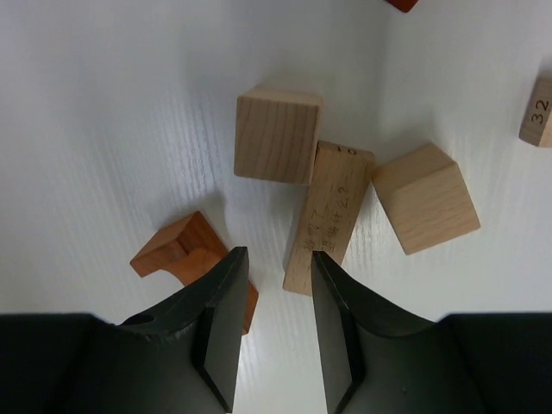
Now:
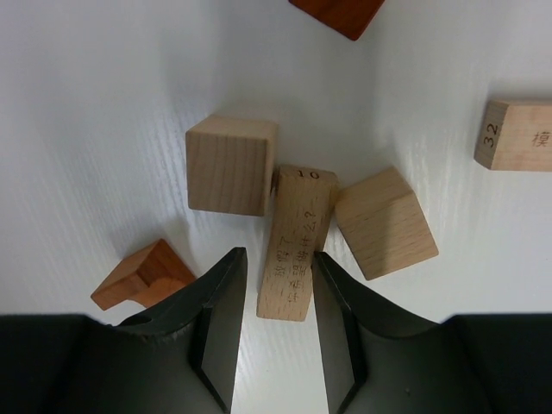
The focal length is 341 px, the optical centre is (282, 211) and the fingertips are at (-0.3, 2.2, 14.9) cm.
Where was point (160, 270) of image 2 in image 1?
[198, 240]
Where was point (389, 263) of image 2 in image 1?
[429, 237]
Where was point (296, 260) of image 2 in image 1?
[326, 236]
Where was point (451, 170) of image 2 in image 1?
[494, 147]
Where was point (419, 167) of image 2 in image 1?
[461, 144]
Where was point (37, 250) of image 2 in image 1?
[77, 218]
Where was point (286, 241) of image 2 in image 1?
[318, 215]
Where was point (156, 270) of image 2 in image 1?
[194, 239]
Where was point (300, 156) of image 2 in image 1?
[339, 132]
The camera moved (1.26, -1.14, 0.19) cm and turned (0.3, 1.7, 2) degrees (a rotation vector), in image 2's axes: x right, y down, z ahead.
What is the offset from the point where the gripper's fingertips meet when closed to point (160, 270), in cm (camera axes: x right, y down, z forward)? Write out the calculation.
Match in image 1: (198, 240)
Lens distortion: small
With the camera's turn undone = (198, 240) rotated by (-0.3, -1.7, -2) degrees = (188, 245)
Disparity in x = 188 - 160 = 28 px
Pixels from centre = 188 - 282 = -94 px
Depth = (focal length × move right - pixels from centre × move ahead) / disparity = (341 × 1.26 - (-94) × 0.19) / 28 = (429.66 - (-17.86)) / 28 = 447.52 / 28 = 16.0 cm
Right of the camera = (x - centre x) × depth / focal length = (160 - 282) × 16.0 / 341 = -5.7 cm
Down from the camera = (y - centre y) × depth / focal length = (270 - 211) × 16.0 / 341 = 2.8 cm
Offset = (right, down, depth) - fingertips = (-5.7, 2.8, 16.0) - (-0.3, 2.2, 14.9) = (-5.4, 0.6, 1.1) cm
Would closing now pinch that exact spot? no
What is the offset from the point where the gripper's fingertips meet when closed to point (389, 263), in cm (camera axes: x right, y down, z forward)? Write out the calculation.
Match in image 1: (429, 237)
Lens distortion: small
With the camera's turn undone = (429, 237) rotated by (-0.3, -1.7, -2) degrees = (418, 234)
Disparity in x = 418 - 389 = 29 px
Pixels from centre = 418 - 282 = 136 px
Depth = (focal length × move right - pixels from centre × move ahead) / disparity = (341 × 1.26 - 136 × 0.19) / 29 = (429.66 - 25.84) / 29 = 403.82 / 29 = 13.9 cm
Right of the camera = (x - centre x) × depth / focal length = (389 - 282) × 13.9 / 341 = 4.4 cm
Down from the camera = (y - centre y) × depth / focal length = (263 - 211) × 13.9 / 341 = 2.1 cm
Offset = (right, down, depth) - fingertips = (4.4, 2.1, 13.9) - (-0.3, 2.2, 14.9) = (4.7, -0.1, -1.0) cm
Would closing now pinch that exact spot? maybe
